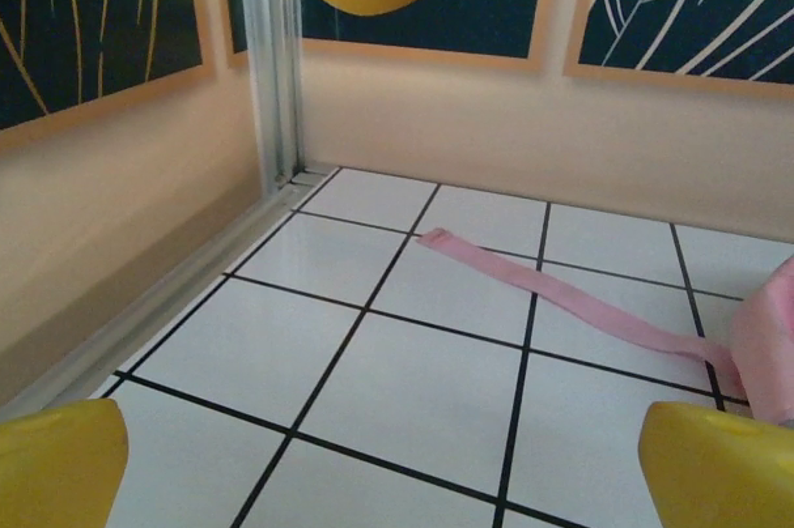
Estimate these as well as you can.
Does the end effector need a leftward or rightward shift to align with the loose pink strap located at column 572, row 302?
right
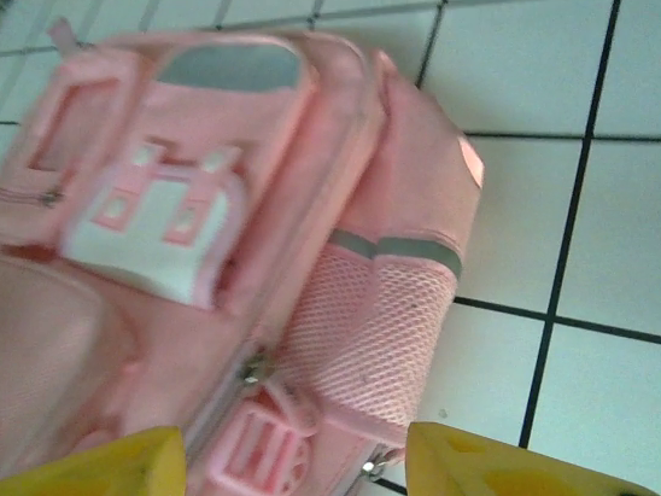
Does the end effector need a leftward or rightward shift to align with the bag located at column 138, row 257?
left
